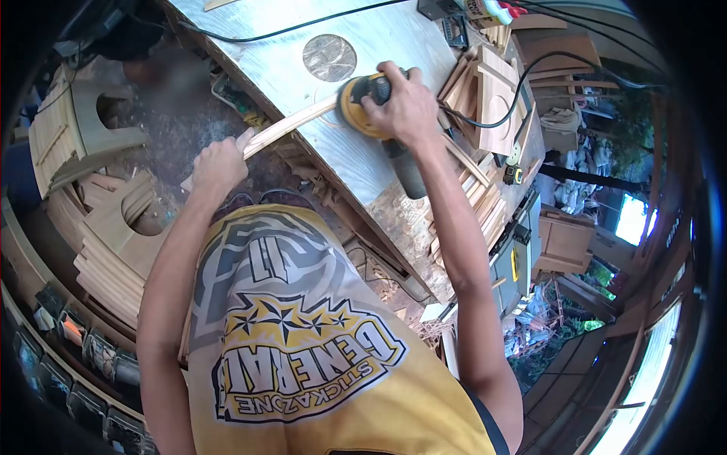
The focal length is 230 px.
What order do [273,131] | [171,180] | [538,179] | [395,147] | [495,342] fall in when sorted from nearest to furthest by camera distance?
[495,342] < [273,131] < [395,147] < [171,180] < [538,179]

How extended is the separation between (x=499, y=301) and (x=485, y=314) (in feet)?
3.49

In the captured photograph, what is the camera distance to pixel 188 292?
10.07 inches

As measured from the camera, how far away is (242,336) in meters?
0.20

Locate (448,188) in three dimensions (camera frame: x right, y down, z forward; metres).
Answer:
(0.129, -0.069, 0.297)

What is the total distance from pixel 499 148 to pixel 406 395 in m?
0.54

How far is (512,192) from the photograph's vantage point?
31.50 inches

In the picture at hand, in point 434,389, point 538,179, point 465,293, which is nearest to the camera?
point 434,389

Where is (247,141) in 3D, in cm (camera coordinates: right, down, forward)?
(-17.8, -16.3, 33.7)

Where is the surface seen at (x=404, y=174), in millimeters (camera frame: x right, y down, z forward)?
(97, -124, 430)

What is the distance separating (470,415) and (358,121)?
1.477ft

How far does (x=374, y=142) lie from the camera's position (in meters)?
0.46

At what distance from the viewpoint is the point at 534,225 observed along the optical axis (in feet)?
3.21

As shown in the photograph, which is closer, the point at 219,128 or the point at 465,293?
the point at 465,293

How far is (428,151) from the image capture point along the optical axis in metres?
0.28

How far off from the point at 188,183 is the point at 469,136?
2.010 feet

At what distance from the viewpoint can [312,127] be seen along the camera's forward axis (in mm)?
399

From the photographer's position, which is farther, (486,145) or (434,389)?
(486,145)

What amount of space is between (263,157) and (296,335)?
108.6 cm

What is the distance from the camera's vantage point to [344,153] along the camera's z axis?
45.0cm

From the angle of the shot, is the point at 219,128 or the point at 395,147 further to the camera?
the point at 219,128

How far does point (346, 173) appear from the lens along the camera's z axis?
46.7 cm

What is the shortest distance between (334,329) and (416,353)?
3.98 inches
